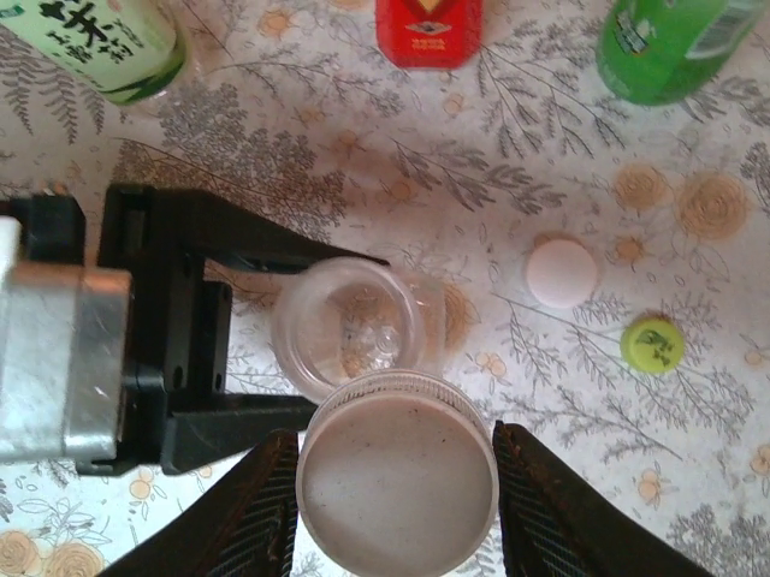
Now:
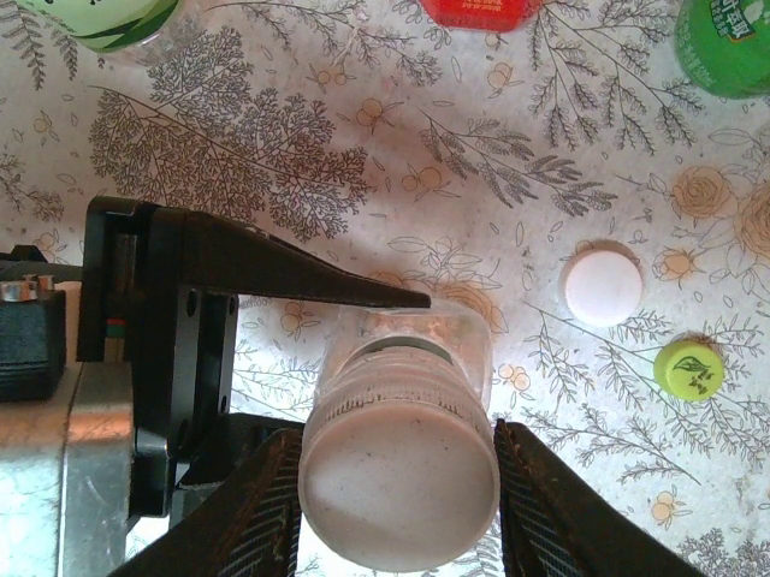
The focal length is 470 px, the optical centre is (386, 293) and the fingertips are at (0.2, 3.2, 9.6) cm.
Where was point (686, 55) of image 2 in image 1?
[605, 73]
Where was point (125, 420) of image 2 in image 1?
[125, 279]
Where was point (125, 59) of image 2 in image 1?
[143, 114]
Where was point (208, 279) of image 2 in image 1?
[200, 238]
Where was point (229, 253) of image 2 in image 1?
[219, 215]
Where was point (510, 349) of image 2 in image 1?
[484, 337]
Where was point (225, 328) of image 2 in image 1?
[219, 311]
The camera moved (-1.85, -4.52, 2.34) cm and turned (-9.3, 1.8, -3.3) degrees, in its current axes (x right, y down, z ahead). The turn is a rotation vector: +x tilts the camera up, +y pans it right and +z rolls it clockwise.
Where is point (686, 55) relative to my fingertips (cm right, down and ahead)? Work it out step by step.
In image 1: (605, 73)
Lens distortion: small
Without the rotation = (605, 73) rotated by (9.3, -1.8, 3.3) degrees = (622, -10)
Disparity in y = -10 − 55 = -65 px
Pixels from centre = -10 − 293 = -303 px
Depth = (focal length × move down − pixels from centre × move ahead) / disparity = (470 × (-4.52) − (-303) × 2.34) / (-65) = (-2124.4 − (-709.02)) / (-65) = -1415.38 / (-65) = 21.8 cm
Right of the camera ≈ 14.1 cm
Down from the camera ≈ -11.2 cm
From the fingertips = (right, down, depth) − fingertips = (14.1, -11.2, 21.8) − (0.2, 3.2, 9.6) = (13.9, -14.4, 12.2) cm
Between the fingers? no
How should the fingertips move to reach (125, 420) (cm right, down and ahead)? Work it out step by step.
In image 1: (125, 279)
Lens distortion: small
Without the rotation = (125, 279) rotated by (9.3, -1.8, 3.3) degrees = (103, 184)
Disparity in y = 184 − 420 = -236 px
Pixels from centre = 184 − 293 = -109 px
Depth = (focal length × move down − pixels from centre × move ahead) / disparity = (470 × (-4.52) − (-109) × 2.34) / (-236) = (-2124.4 − (-255.06)) / (-236) = -1869.34 / (-236) = 7.9 cm
Right of the camera = (x − centre x) × depth / focal length = (125 − 386) × 7.9 / 470 = -4.4 cm
Down from the camera = (y − centre y) × depth / focal length = (420 − 293) × 7.9 / 470 = 2.1 cm
From the fingertips = (right, down, depth) − fingertips = (-4.4, 2.1, 7.9) − (0.2, 3.2, 9.6) = (-4.6, -1.1, -1.7) cm
Between the fingers? no
